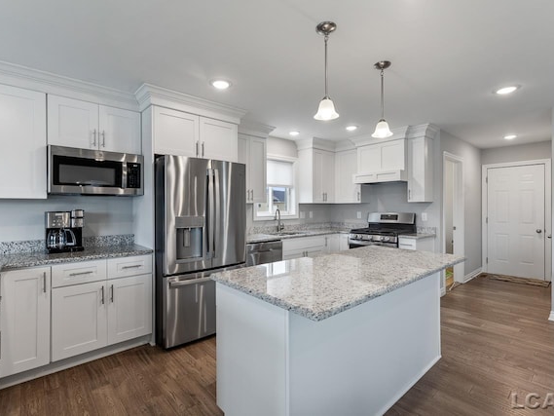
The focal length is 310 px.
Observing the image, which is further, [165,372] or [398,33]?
[165,372]

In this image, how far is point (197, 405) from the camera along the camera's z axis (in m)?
2.06

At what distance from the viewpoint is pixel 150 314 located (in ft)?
9.49

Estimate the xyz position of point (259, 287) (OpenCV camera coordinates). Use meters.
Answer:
(-0.09, 0.39, 1.49)

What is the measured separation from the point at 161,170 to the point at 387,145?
3.27 m

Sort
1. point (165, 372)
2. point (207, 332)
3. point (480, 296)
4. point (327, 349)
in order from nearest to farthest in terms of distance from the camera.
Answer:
point (327, 349), point (165, 372), point (207, 332), point (480, 296)

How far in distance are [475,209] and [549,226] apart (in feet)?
3.48

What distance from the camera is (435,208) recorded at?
4.43 m

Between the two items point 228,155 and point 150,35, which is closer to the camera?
point 150,35

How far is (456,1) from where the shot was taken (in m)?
1.73

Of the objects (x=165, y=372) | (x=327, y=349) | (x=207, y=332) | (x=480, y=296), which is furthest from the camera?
(x=480, y=296)

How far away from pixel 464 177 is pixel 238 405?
17.0ft

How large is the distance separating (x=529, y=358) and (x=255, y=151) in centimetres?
355

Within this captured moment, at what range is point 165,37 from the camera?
2.04 metres

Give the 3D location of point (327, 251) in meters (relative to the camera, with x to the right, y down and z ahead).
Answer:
(0.78, 0.68, 4.82)

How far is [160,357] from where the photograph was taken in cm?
271

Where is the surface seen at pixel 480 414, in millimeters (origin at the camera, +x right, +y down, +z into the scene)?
(1294, 1315, 2001)

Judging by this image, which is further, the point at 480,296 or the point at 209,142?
the point at 480,296

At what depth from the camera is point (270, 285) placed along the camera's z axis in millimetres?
1527

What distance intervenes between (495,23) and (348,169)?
3.41 meters

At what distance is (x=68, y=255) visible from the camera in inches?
98.0

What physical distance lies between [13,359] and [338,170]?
187 inches

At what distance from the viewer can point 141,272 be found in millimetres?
2827
